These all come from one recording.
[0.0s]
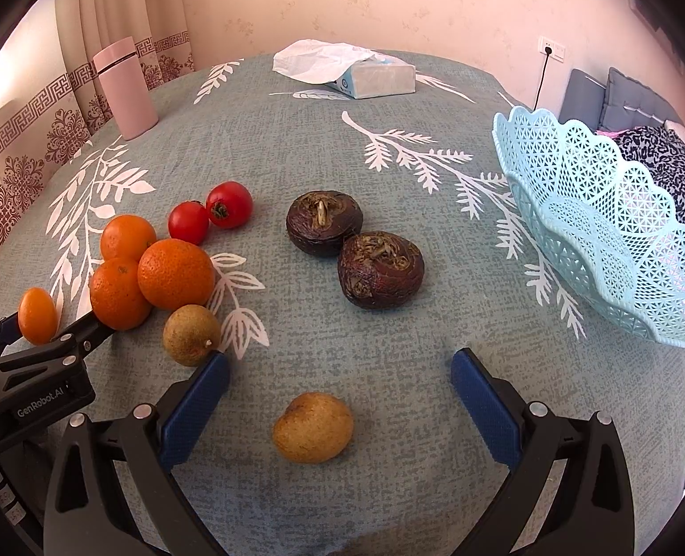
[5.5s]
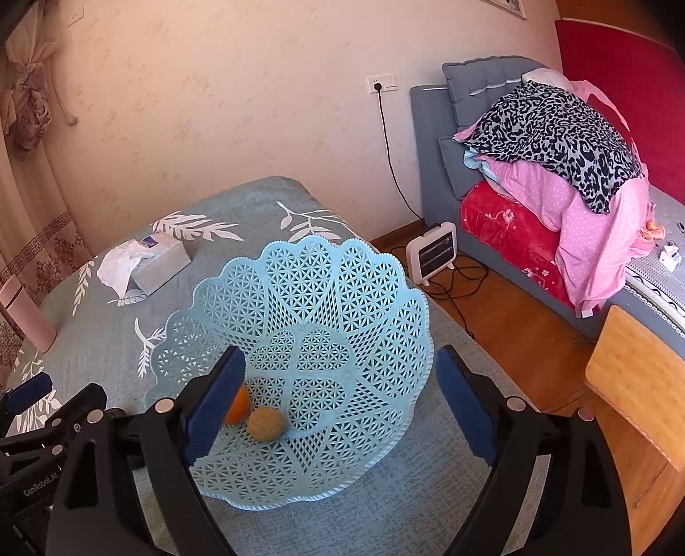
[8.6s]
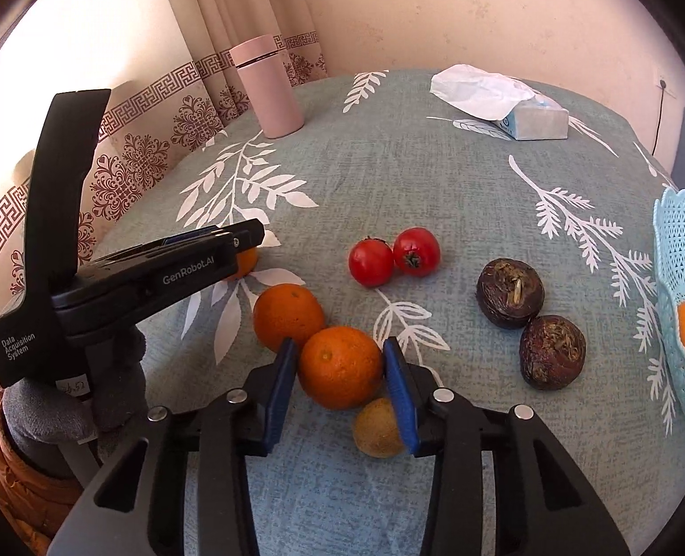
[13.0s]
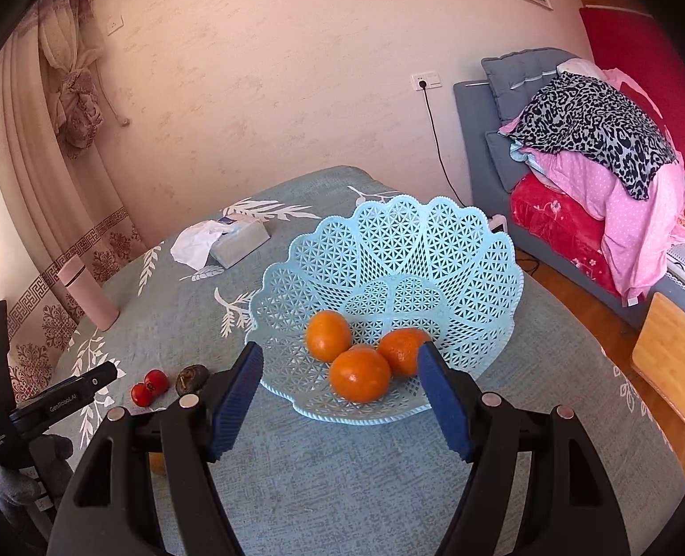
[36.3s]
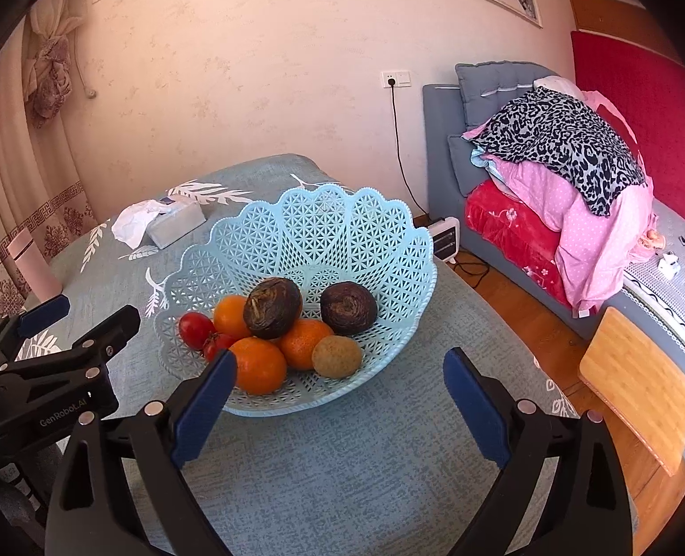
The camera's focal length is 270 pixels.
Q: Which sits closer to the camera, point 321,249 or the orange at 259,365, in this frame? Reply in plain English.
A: The orange at 259,365 is the nearer one.
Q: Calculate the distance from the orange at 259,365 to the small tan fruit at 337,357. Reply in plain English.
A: That's roughly 1.7 inches.
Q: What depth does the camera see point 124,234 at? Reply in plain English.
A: The camera is 13.5 inches from point 124,234.
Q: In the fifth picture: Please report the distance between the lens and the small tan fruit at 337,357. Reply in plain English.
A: That's 5.5 inches.
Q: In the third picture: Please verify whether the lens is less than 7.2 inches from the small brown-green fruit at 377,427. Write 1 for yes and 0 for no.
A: 1
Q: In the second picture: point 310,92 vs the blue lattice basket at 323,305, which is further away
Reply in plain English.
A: I think point 310,92.
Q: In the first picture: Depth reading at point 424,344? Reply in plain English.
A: I'd estimate 4.4 inches.
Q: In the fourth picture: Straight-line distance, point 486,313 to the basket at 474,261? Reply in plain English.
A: Just about 2.0 inches.
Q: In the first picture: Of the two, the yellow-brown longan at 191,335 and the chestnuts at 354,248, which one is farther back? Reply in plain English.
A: The farther one is the chestnuts.
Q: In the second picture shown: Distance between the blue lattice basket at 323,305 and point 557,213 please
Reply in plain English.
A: Estimated: 40.4 inches.
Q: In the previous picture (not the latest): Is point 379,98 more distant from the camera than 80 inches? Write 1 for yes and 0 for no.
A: 0
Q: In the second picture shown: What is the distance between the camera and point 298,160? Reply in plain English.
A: The camera is 43.7 inches from point 298,160.
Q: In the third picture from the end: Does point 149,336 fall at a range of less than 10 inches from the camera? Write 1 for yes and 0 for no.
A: 1
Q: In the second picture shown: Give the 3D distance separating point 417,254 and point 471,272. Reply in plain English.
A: About 13.4 inches.
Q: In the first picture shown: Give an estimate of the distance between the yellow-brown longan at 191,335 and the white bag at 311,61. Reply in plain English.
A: That's roughly 12.5 inches.
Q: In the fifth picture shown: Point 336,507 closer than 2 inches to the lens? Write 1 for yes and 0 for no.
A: 0
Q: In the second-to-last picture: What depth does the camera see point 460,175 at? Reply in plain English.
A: The camera is 54.4 inches from point 460,175.
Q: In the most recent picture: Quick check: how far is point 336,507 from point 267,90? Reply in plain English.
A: approx 48.7 inches
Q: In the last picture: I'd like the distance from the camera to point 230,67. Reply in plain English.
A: That's 30.7 inches.
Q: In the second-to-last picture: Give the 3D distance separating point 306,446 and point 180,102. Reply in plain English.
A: It comes to 48.1 inches.
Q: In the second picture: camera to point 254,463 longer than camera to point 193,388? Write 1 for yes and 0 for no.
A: 1
